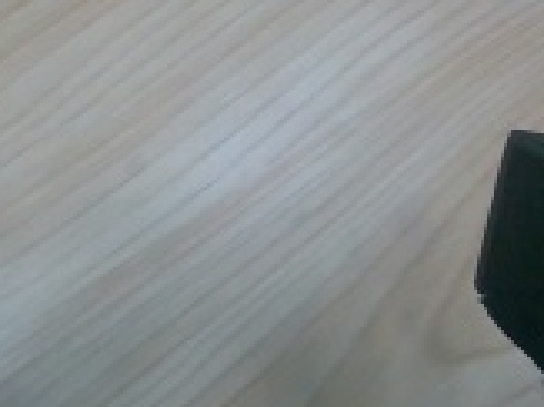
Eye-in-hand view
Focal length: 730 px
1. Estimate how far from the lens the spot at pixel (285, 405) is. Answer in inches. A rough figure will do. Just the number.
5
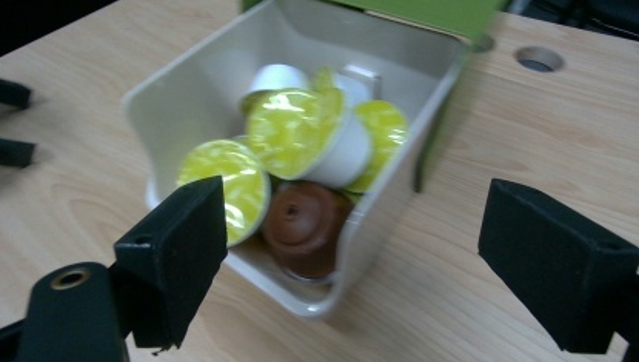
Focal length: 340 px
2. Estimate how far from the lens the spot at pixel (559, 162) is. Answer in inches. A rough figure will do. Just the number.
11
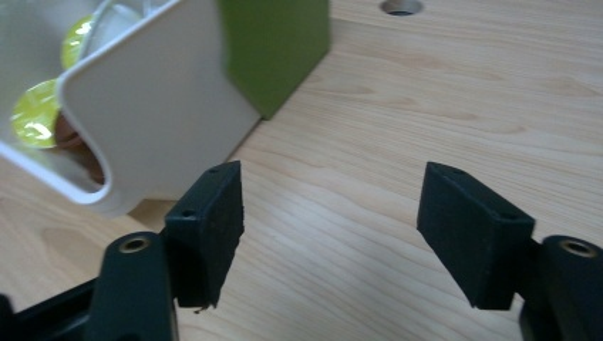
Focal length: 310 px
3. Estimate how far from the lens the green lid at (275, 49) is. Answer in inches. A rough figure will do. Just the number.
9
